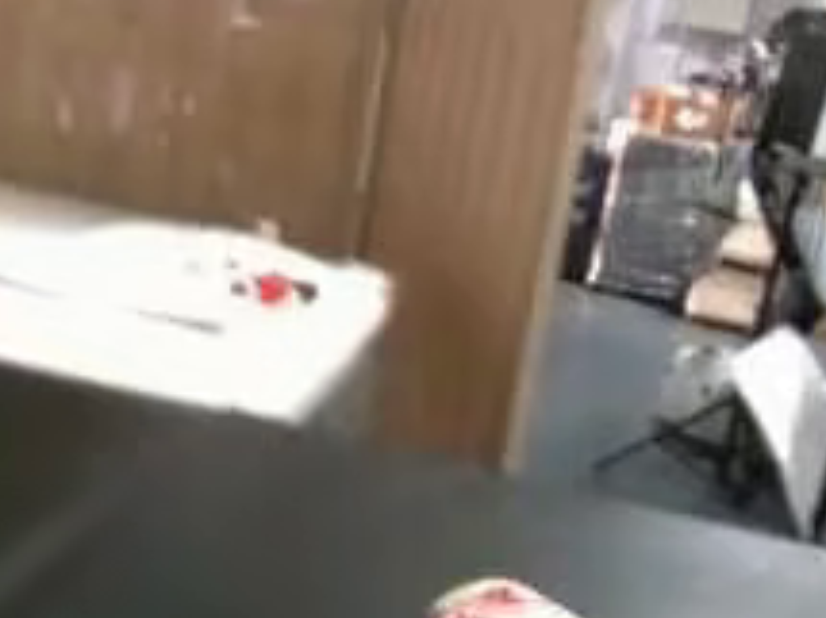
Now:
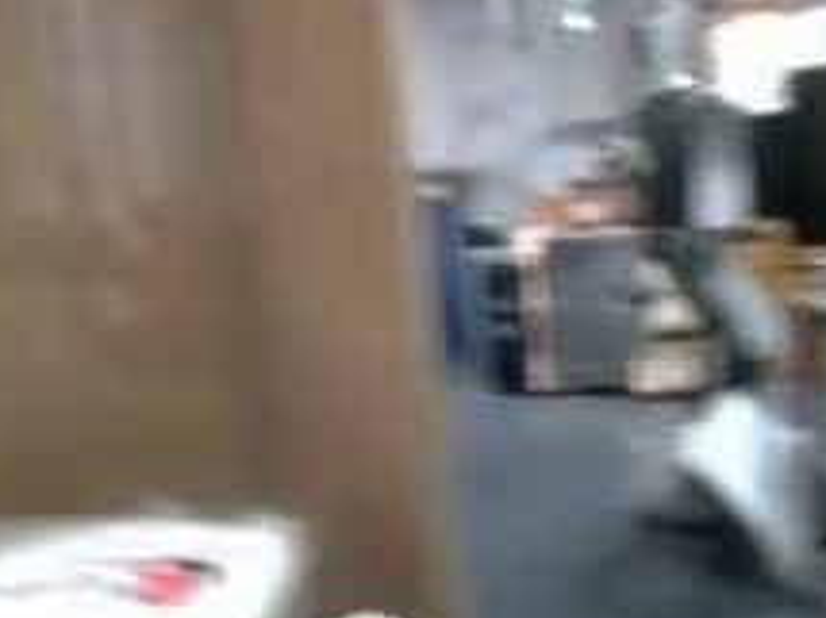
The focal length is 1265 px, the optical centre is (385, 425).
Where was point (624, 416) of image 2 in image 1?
[672, 330]
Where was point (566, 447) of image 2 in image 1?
[609, 341]
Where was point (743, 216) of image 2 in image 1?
out of view
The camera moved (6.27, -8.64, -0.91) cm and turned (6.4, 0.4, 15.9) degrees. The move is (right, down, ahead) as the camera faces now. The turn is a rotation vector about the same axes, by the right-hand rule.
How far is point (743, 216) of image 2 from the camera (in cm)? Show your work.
In image 1: out of view, so can't triangulate
Depth ≈ 314.2 cm
